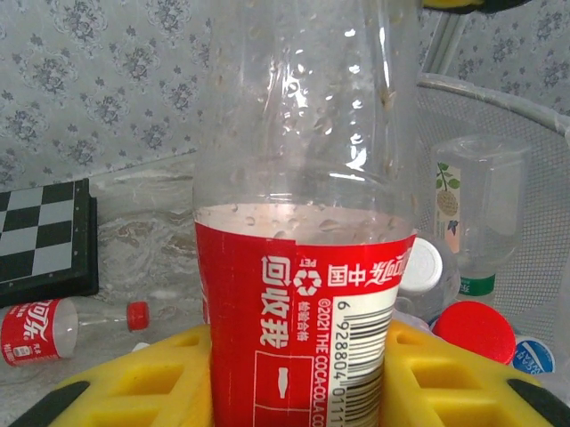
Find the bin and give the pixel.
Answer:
(499, 98)

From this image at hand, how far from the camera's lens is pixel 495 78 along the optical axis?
73.1cm

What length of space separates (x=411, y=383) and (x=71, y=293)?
457 mm

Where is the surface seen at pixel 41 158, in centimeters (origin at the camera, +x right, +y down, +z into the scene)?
(-38.8, -8.7, 54.1)

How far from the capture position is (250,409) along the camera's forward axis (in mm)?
66

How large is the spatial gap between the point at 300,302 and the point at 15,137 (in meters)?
0.610

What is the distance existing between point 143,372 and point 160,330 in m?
0.375

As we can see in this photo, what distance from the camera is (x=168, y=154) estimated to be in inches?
25.62

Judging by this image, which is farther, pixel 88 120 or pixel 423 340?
pixel 88 120

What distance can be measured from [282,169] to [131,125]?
1.933 feet

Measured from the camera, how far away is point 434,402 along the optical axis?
56mm

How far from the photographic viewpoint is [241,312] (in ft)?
0.212

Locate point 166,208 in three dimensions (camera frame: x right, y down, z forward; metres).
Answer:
(-0.191, -0.009, 0.544)

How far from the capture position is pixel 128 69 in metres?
0.520

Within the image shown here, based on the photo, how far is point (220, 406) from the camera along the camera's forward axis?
0.232ft

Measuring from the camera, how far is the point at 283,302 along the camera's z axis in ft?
0.203

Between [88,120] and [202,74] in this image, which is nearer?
[88,120]

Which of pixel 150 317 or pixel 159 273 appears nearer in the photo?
pixel 150 317

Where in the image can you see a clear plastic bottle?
(302, 178)
